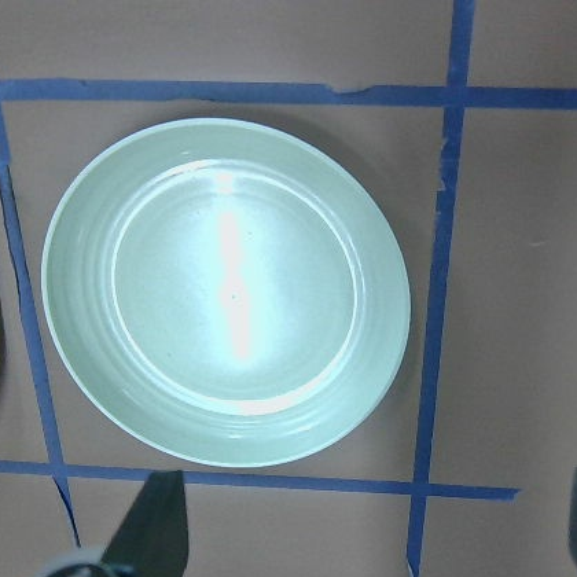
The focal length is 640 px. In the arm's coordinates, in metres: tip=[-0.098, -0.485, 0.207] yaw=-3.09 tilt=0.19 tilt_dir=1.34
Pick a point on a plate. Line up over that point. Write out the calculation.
Plate: at (227, 282)
Spot straight below the gripper: (378, 264)
Gap right in the picture ≈ -0.084 m
Gap up in the picture ≈ -0.013 m
Picture right, in the arm's axes = (cos(yaw), sin(yaw)) = (cos(-3.09), sin(-3.09)) = (-0.999, -0.052)
Picture up, in the arm's axes = (-sin(yaw), cos(yaw)) = (0.052, -0.999)
Move = gap right * picture right + gap up * picture up = -0.084 * (-0.999, -0.052) + (-0.013) * (0.052, -0.999) = (0.083, 0.017) m
Target = tip + move = (-0.098, -0.485) + (0.083, 0.017) = (-0.015, -0.468) m
Length of the move = sqrt(0.083^2 + 0.017^2) = 0.085 m
Lined up to begin with (within 0.02 m)? 0.085 >= 0.02, so no
